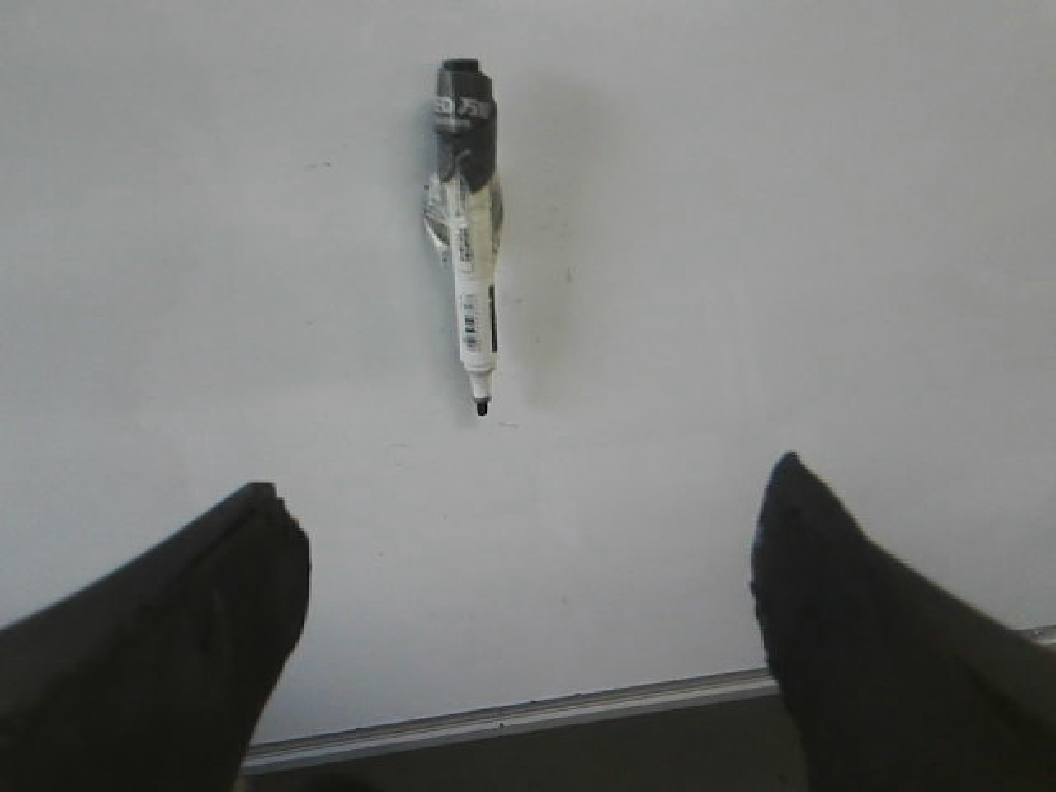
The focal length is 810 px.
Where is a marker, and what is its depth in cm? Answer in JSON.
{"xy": [466, 230], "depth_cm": 28.1}
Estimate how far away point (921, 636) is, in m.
0.08
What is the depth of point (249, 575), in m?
0.10
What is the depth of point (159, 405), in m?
0.32
